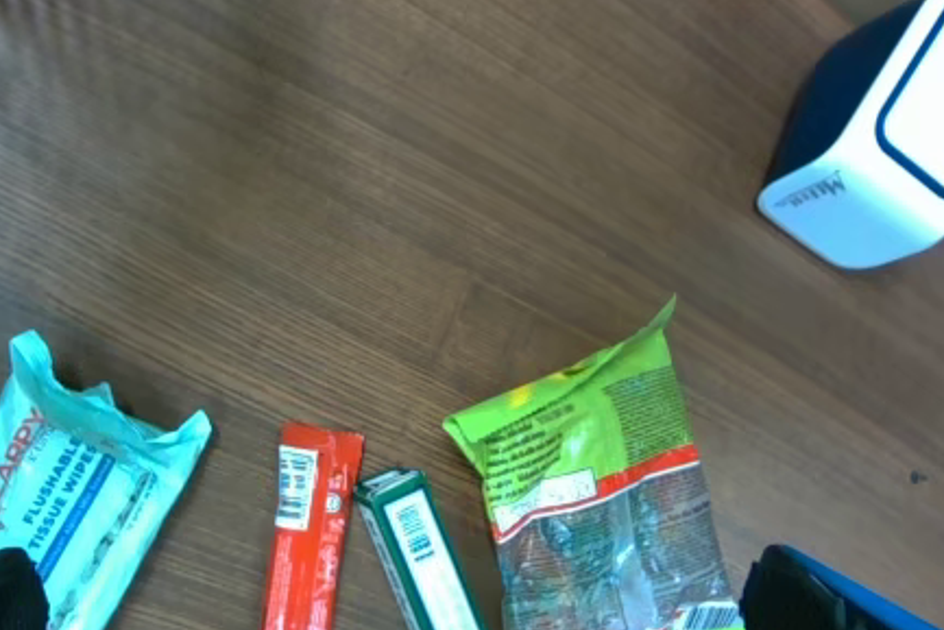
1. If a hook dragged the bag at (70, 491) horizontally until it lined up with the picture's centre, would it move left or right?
right
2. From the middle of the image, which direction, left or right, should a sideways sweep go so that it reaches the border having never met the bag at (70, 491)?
right
